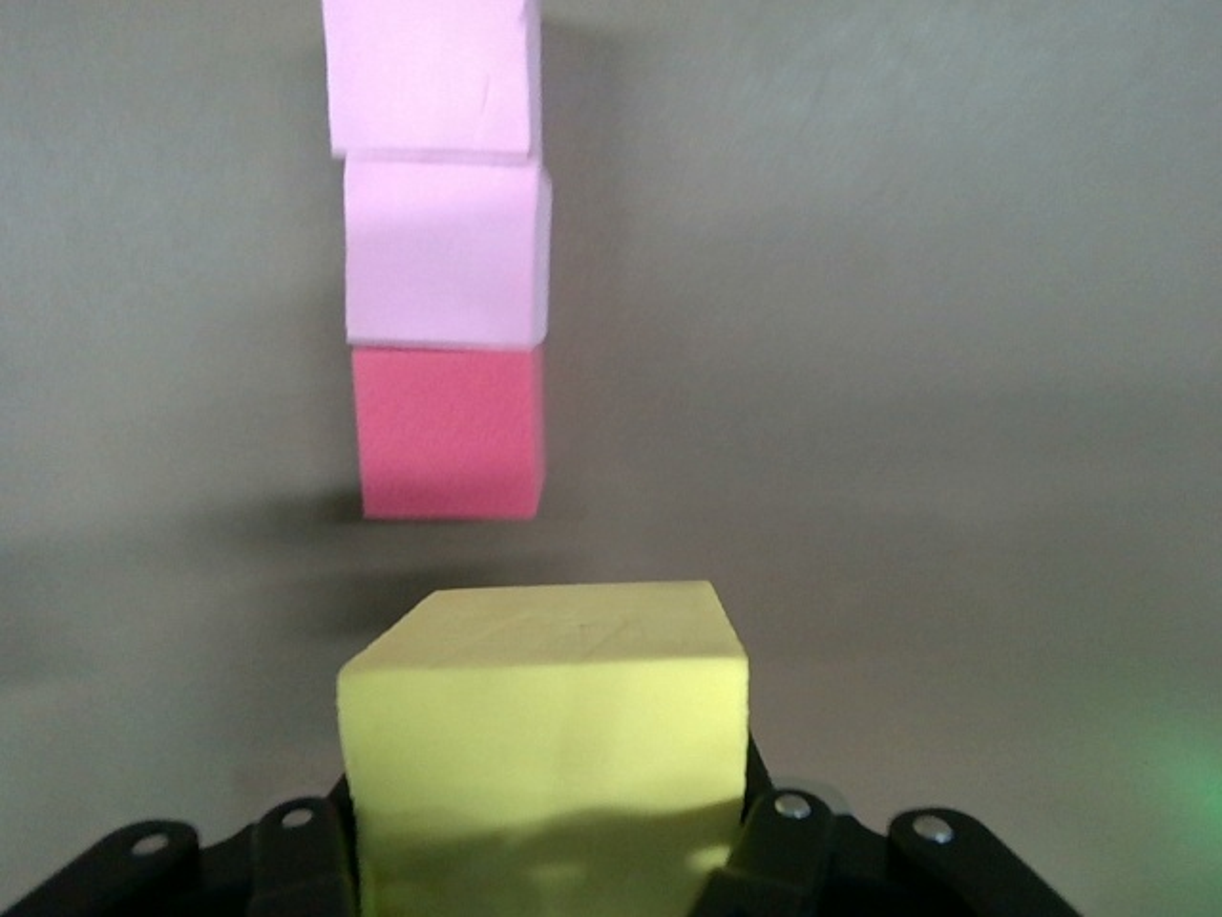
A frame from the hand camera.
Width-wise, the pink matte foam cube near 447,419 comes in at 2.4 inches.
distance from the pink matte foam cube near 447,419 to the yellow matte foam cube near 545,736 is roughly 6.3 inches
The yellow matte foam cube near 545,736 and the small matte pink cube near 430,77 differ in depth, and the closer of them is the yellow matte foam cube.
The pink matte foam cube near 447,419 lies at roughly 9.8 inches from the camera.
